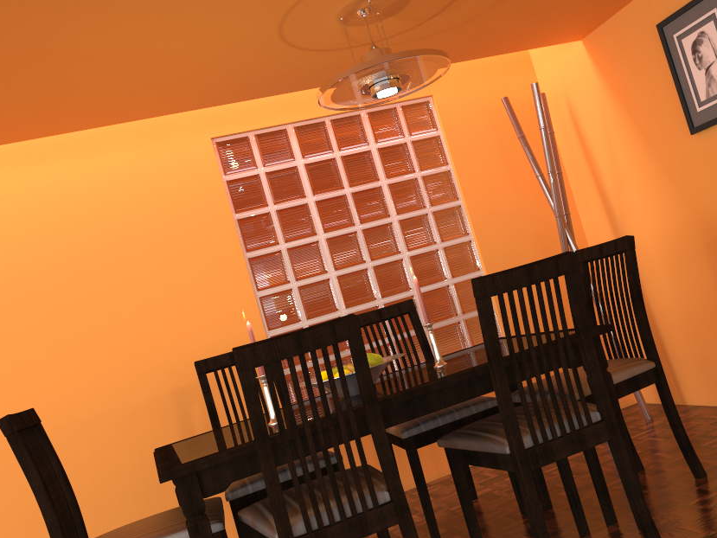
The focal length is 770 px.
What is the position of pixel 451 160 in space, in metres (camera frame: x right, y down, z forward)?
(0.45, -0.52, 3.67)

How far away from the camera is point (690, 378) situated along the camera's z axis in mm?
3332

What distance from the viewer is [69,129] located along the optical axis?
2.75 meters

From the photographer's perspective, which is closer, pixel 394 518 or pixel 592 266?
pixel 394 518

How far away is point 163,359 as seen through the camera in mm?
3171

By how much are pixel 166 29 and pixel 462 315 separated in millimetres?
1949

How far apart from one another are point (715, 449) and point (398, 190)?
173 cm

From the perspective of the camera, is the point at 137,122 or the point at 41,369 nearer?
the point at 41,369

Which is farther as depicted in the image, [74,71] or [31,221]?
[31,221]

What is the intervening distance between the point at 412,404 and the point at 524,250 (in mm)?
1894

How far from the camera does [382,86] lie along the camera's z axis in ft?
7.74

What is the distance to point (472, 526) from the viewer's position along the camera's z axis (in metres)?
2.12

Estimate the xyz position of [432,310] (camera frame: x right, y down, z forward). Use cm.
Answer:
(34, 19, 354)

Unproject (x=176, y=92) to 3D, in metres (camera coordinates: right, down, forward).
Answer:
(-0.63, -0.61, 2.68)

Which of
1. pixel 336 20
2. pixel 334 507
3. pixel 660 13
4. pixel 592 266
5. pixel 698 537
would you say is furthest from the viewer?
pixel 660 13

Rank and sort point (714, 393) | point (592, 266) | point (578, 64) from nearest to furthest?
point (592, 266)
point (714, 393)
point (578, 64)

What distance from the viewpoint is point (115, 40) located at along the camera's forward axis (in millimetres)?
2147

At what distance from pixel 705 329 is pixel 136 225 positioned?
2415 mm

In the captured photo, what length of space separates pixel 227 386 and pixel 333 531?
1.16 meters

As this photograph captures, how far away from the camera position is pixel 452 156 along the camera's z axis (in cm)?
366

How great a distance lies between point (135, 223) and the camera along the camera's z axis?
10.6 feet

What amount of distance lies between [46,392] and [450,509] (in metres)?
1.63

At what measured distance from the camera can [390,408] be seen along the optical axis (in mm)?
1956
